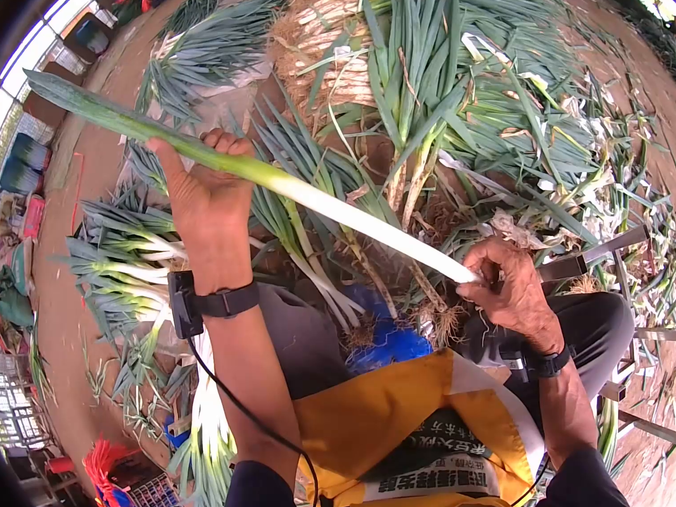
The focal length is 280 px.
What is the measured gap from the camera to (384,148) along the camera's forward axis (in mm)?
857

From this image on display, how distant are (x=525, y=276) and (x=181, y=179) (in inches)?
14.31

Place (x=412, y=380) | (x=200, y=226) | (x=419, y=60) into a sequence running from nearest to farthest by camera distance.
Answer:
(x=200, y=226), (x=412, y=380), (x=419, y=60)

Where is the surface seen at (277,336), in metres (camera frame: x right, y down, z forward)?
(-0.070, 0.094, 0.299)

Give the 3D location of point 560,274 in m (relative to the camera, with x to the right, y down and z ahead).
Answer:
(0.487, 0.046, 0.459)

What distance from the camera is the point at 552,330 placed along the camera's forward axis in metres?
0.239

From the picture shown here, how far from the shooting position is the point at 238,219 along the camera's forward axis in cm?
23.9

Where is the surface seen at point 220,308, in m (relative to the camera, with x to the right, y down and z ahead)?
(-0.110, 0.050, 0.236)

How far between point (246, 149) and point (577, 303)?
53.1 cm

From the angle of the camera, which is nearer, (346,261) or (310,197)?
(310,197)

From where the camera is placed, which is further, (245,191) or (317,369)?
(317,369)

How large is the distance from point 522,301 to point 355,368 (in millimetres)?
570

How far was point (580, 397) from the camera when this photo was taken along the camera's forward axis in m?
0.210

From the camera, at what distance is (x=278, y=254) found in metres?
0.821

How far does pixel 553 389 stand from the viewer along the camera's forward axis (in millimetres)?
236

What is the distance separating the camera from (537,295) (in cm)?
25.2

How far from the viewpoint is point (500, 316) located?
0.873 feet

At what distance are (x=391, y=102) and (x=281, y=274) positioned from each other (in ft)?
1.963

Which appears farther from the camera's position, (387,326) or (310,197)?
(387,326)

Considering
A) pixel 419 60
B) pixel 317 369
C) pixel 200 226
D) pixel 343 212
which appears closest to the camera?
pixel 200 226

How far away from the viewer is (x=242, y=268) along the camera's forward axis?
244mm

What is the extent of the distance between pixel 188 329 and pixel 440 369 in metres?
0.399

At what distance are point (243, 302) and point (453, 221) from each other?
687 millimetres
